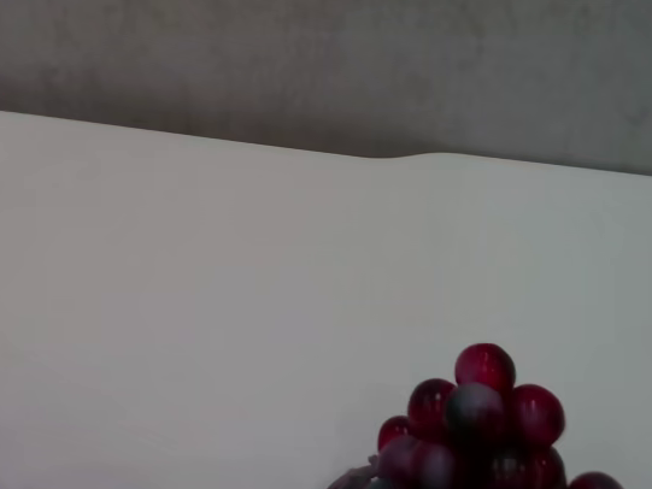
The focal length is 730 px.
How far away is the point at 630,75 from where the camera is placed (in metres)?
0.468

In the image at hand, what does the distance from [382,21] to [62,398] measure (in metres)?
0.314

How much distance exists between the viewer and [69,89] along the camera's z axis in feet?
1.914

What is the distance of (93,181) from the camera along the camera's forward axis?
484 mm

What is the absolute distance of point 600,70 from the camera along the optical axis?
471 millimetres

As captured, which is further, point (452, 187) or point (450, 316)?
point (452, 187)

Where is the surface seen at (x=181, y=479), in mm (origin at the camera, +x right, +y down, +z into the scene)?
(-54, 88, 274)

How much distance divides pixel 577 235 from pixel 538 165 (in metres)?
0.093

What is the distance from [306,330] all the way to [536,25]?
0.838 feet

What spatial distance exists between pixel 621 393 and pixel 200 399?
18.4 centimetres

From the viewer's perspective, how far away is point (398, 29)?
488mm

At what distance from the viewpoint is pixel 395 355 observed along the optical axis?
340mm

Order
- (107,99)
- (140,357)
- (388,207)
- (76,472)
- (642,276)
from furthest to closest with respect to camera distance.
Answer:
(107,99) > (388,207) > (642,276) > (140,357) > (76,472)

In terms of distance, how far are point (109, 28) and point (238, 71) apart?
10.0cm

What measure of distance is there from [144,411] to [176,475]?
39 mm

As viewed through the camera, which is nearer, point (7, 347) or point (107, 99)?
point (7, 347)

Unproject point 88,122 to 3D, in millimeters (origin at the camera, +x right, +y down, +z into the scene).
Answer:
(-183, -94, 570)

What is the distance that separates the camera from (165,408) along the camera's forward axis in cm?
30.7

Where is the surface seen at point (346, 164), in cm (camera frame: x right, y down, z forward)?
(1.4, -5.7, 51.4)

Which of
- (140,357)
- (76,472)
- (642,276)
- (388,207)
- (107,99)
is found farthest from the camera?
(107,99)

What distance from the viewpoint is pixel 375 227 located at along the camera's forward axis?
44.3cm

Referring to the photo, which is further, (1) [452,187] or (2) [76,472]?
(1) [452,187]

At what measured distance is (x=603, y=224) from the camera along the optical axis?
0.453m
